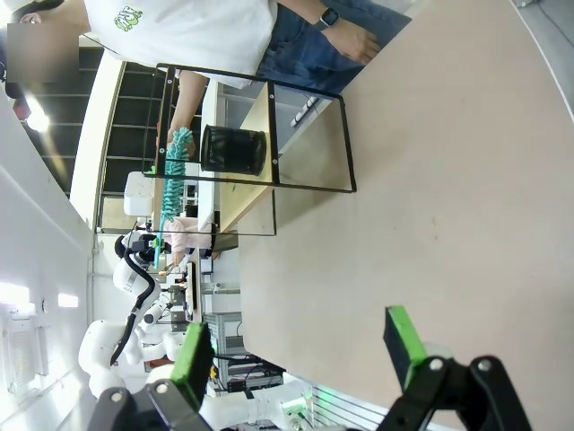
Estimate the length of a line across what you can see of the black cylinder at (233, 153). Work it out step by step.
True size: about 7.8 cm
Endpoints: (231, 172), (236, 129)
Size in pixels = sqrt((236 - 231)^2 + (172 - 129)^2) = 43 px
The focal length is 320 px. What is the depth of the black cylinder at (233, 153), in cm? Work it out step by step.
Depth = focal length * true size / size in pixels = 320 * 7.8 / 43 = 58.0 cm
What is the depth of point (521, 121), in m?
0.273
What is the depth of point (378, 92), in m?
0.506
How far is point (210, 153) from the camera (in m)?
0.552
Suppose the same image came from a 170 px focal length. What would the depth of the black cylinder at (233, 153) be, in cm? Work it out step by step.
Depth = focal length * true size / size in pixels = 170 * 7.8 / 43 = 30.8 cm
